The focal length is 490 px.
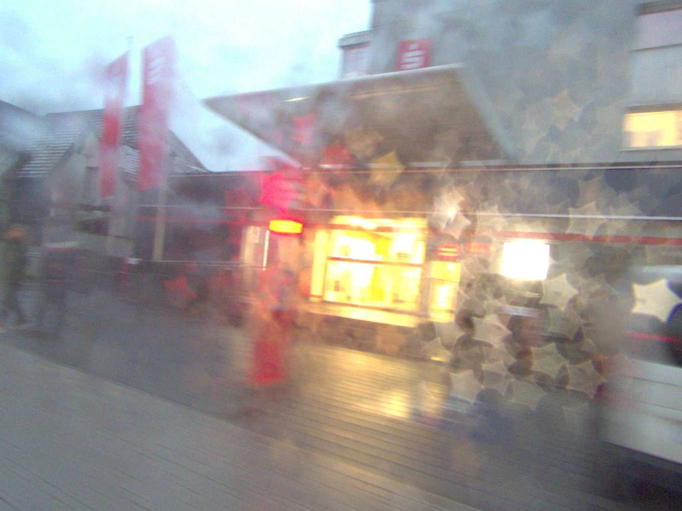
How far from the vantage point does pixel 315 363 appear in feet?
24.9

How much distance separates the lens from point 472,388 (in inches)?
269

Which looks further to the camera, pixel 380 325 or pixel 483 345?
pixel 380 325

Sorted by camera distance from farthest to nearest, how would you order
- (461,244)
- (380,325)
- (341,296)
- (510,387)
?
(341,296)
(461,244)
(380,325)
(510,387)

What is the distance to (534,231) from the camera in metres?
11.2

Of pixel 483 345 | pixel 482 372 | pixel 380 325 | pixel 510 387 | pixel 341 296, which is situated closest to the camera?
pixel 510 387

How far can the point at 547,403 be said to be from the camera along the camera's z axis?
21.3 ft

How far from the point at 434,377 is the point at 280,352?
8.60 ft

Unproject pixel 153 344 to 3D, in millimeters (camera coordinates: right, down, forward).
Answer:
(-2930, 1339, 7579)

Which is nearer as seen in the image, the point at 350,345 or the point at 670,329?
the point at 670,329

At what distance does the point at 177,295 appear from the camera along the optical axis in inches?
483

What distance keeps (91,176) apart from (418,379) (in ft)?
74.4

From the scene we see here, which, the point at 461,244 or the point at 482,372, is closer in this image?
the point at 482,372

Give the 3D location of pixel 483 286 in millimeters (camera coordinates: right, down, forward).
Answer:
(2567, 536, 8869)

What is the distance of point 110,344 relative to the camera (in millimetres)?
7196

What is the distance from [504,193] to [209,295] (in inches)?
285

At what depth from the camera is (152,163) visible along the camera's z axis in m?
13.3

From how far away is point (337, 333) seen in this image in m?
9.87

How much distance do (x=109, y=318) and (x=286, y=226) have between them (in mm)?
5637

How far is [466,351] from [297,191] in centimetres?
545

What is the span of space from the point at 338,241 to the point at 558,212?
18.8ft

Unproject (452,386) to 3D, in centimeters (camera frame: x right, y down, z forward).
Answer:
(160, 181, 697)

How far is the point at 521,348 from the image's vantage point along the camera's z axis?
9.15 metres
